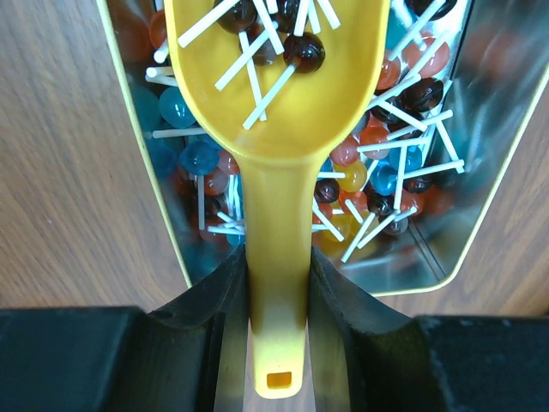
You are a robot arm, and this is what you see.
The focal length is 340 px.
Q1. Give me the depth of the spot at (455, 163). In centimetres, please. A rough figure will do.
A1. 14 centimetres

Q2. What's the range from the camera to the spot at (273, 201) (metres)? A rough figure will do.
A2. 0.10 metres

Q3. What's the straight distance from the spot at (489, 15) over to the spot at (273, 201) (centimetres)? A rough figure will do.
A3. 11 centimetres

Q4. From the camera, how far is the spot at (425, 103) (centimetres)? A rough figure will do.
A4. 13 centimetres

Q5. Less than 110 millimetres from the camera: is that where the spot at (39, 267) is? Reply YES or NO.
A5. NO

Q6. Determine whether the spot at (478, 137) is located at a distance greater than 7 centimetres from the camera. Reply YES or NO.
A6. YES

